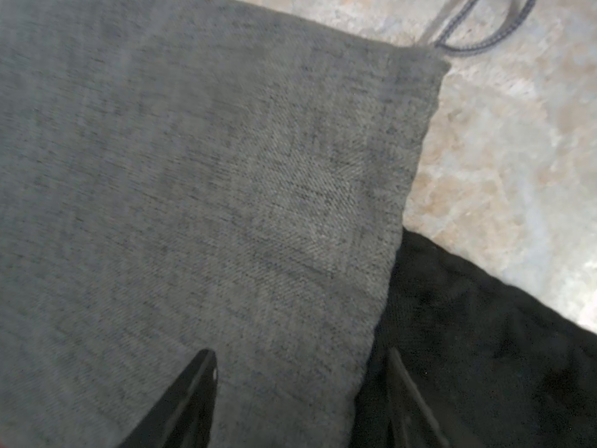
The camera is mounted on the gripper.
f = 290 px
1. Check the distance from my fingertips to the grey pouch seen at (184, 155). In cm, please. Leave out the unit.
9.0
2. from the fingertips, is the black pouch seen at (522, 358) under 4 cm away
No
